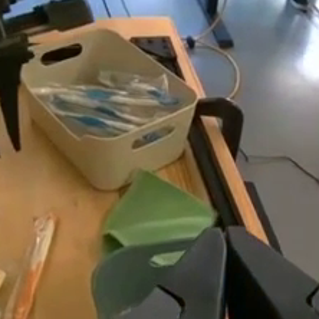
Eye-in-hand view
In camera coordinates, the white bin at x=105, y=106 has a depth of 21 inches.
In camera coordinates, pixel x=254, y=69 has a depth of 91 inches.
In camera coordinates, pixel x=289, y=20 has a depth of 108 inches.
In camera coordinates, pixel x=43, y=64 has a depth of 23 inches.
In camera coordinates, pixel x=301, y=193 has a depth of 66 inches.
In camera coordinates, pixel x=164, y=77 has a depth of 20 inches.
